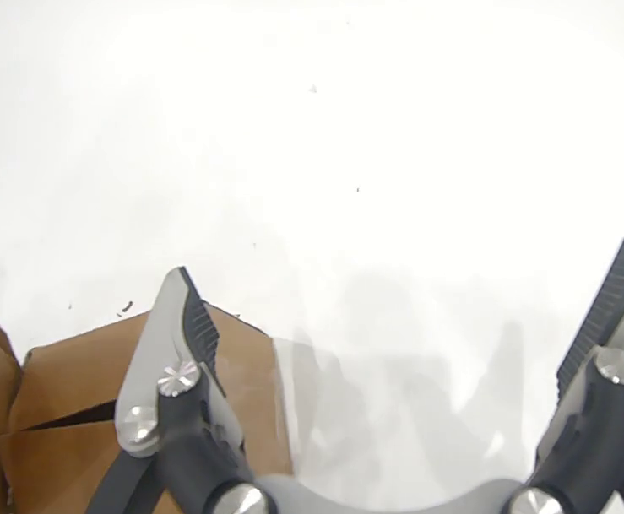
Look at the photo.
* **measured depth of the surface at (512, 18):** 30.5cm
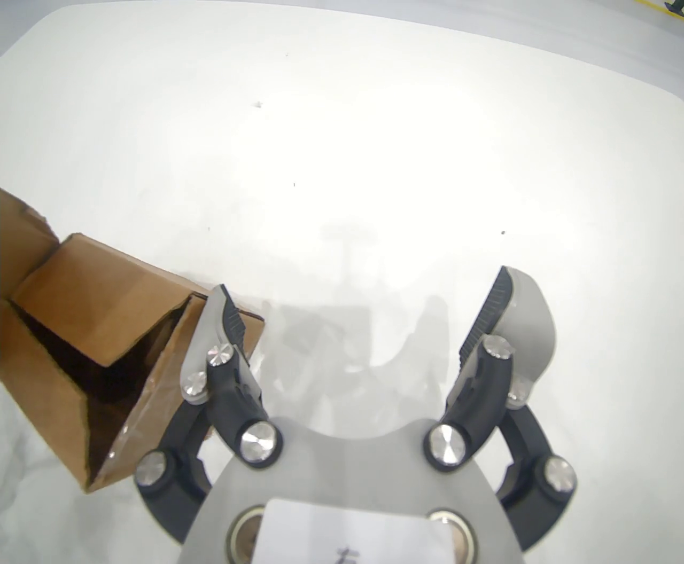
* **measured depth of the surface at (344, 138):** 23.0cm
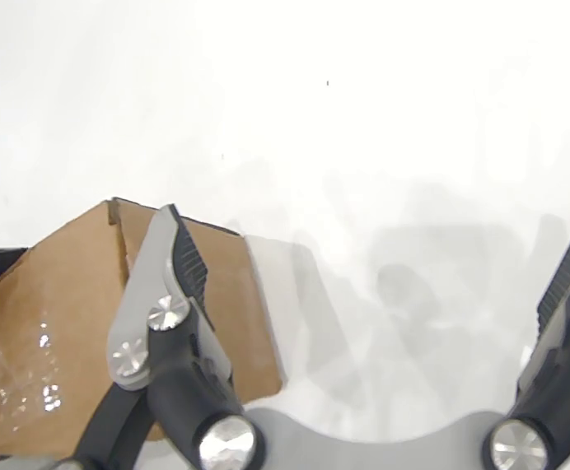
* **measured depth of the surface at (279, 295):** 21.2cm
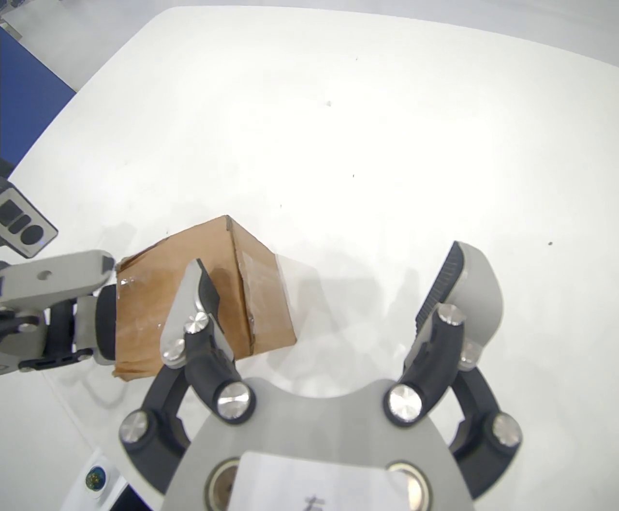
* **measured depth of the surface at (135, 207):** 26.8cm
